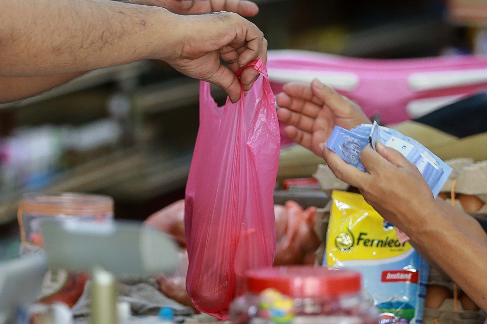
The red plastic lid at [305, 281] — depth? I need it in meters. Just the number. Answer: 0.619
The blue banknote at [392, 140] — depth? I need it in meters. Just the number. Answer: 0.859
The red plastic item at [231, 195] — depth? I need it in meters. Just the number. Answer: 0.850
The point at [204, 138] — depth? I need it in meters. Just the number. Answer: 0.906
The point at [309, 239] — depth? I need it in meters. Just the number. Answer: 1.046
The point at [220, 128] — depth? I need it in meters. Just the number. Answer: 0.887
